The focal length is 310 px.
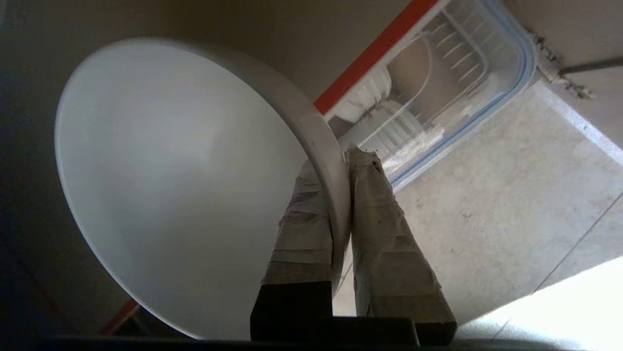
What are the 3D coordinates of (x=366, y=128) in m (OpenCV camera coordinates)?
(0.068, -0.061, 0.395)

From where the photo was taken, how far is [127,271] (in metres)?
0.152

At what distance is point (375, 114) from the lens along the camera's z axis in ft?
1.281

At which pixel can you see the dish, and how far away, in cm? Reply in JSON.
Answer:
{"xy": [185, 180], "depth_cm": 16.3}

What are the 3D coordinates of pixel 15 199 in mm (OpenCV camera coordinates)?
(-343, 25, 355)

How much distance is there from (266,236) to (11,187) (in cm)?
37.5

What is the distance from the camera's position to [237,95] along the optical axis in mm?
142

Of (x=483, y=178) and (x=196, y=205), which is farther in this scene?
(x=483, y=178)

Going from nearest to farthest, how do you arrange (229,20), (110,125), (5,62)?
(110,125) → (229,20) → (5,62)

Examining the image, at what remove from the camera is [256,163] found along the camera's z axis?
15.8cm

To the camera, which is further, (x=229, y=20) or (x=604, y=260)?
(x=604, y=260)

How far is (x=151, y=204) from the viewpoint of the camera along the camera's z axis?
15.9 centimetres

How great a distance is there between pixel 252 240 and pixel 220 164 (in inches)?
1.69

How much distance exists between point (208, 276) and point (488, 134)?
0.604 m

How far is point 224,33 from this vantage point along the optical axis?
0.673 feet

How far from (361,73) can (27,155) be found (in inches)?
14.42

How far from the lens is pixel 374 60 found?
6.58 inches

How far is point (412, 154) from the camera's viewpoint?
1.185 feet
